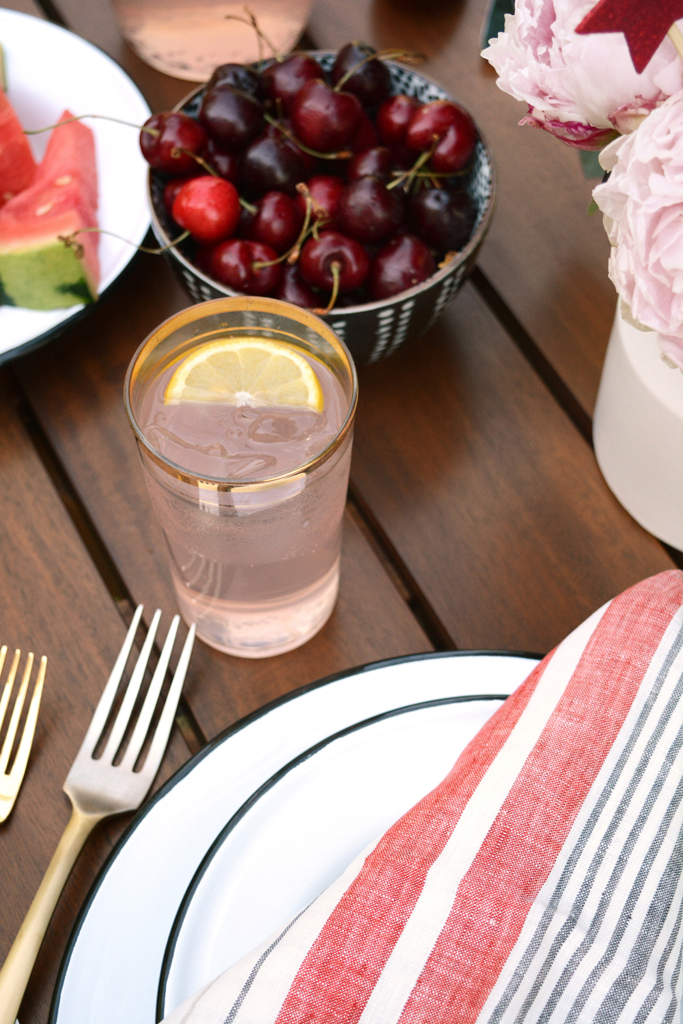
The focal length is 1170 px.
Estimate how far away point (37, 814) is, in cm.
38.2
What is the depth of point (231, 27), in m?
0.526
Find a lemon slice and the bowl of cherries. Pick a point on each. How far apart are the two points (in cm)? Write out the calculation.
Lemon slice: pixel (246, 376), depth ≈ 38.0 cm
Bowl of cherries: pixel (325, 190), depth ≈ 44.6 cm
Offset in the image plane ≈ 8.2 cm
Depth offset = 44.6 - 38.0 = 6.6 cm
Total distance = sqrt(offset in the image plane^2 + depth offset^2) = sqrt(8.2^2 + 6.6^2) = 10.5 cm
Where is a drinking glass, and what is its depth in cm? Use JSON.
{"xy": [253, 518], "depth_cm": 35.4}
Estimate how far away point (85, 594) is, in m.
0.425
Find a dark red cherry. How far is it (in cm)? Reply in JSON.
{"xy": [325, 117], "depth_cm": 43.9}
